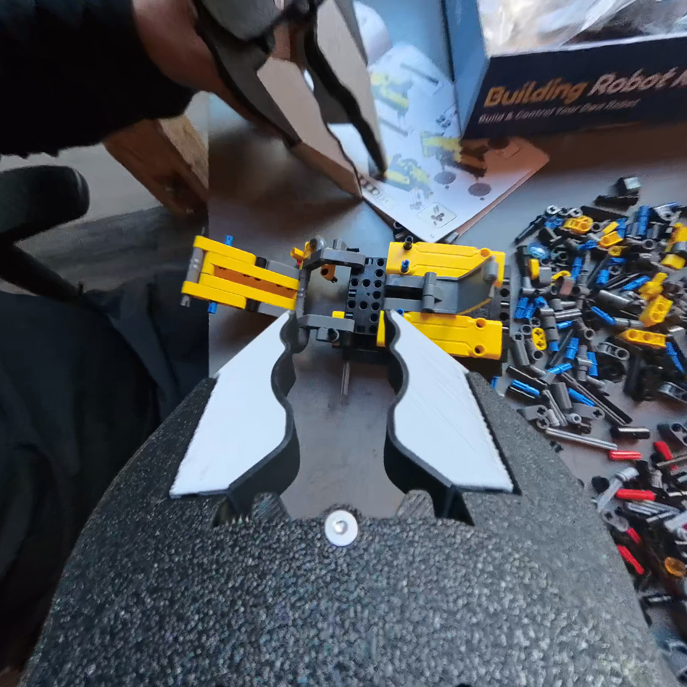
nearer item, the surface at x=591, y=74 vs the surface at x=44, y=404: the surface at x=591, y=74
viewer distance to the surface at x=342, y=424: 20.3 centimeters
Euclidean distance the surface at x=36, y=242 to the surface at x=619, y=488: 178.7 centimeters
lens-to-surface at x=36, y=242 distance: 116.2 centimeters
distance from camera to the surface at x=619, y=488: 17.0 centimeters
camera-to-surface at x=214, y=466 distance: 6.6 centimeters
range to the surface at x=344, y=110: 21.4 centimeters
